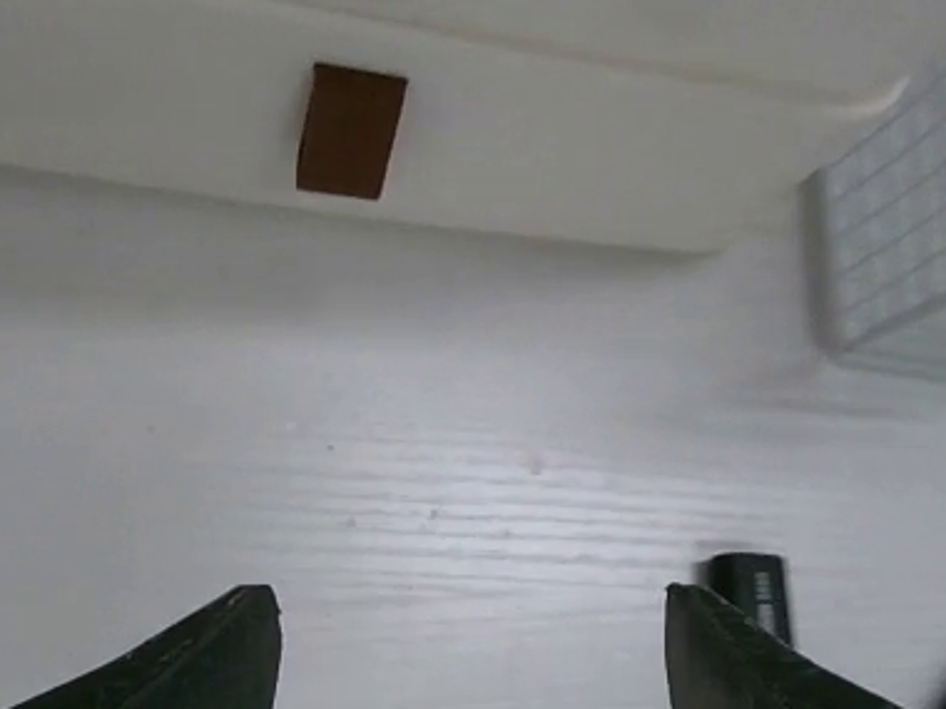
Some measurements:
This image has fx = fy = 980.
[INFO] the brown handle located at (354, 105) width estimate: 2.0 cm
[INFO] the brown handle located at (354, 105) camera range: 21.2 cm
